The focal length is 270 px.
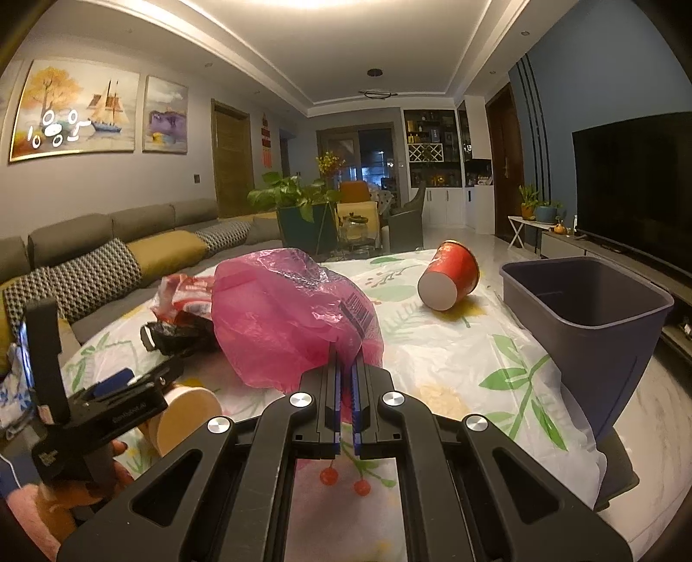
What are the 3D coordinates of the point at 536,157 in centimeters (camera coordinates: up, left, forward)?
(144.2, -216.7, 221.6)

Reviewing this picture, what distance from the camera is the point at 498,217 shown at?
3759 mm

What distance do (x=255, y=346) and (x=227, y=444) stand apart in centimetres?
6.1

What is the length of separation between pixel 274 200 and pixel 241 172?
3.046m

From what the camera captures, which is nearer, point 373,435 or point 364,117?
point 373,435

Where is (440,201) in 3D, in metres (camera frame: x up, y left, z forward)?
(1.527, -1.746, 4.571)

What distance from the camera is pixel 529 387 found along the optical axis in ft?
0.599

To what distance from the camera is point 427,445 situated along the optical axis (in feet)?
0.197

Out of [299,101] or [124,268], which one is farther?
[299,101]

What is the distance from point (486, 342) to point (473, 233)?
14.392 feet

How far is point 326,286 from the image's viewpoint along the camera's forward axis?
0.124 metres

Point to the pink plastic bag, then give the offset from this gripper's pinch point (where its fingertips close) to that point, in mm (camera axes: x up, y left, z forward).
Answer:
(294, 316), offset (22, 23, -14)

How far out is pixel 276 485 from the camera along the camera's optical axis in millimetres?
49

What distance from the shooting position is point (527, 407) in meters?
0.165

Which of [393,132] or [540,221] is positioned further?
[393,132]

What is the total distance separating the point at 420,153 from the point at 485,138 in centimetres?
130.2

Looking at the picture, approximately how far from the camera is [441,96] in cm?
379.9

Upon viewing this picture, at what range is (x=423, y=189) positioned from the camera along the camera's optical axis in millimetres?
3802
